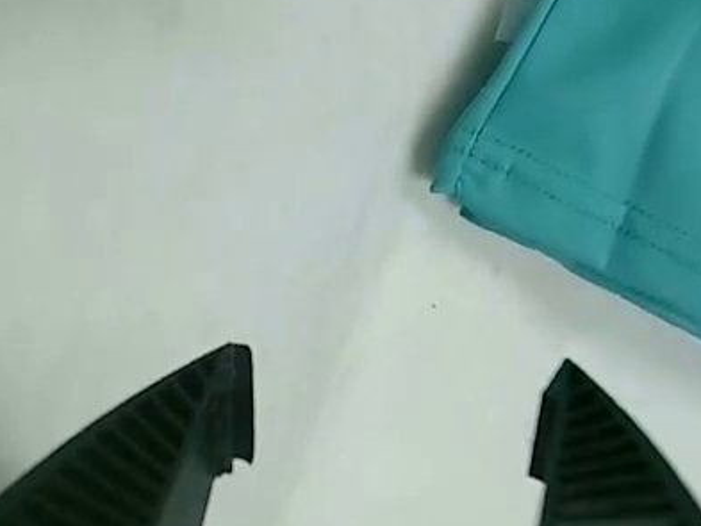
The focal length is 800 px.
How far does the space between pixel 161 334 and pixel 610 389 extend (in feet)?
0.462

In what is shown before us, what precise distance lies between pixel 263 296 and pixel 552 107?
96 millimetres

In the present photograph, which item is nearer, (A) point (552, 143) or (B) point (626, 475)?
(B) point (626, 475)

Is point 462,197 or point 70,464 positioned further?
point 462,197

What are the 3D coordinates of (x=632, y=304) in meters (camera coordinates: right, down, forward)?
(0.086, 0.012, 0.252)

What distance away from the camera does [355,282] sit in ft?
0.789

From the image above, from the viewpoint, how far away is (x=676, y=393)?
26.4cm

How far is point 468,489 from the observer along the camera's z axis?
0.866ft

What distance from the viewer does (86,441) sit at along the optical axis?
104 mm

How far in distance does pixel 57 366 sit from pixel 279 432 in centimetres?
7.0

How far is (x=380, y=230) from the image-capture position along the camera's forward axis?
9.33 inches

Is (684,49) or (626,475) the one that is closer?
(626,475)

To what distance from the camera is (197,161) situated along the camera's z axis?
225 mm

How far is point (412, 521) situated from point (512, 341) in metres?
0.068

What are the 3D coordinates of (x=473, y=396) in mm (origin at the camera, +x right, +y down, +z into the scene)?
(38, 42, 255)

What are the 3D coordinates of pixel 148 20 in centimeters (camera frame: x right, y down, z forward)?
(-5.4, -6.5, 21.3)

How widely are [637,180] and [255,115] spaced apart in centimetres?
10.5

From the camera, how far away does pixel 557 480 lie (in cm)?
10.0

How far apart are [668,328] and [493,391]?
0.187 feet

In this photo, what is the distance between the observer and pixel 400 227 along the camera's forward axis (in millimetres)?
237

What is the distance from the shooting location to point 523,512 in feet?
0.881
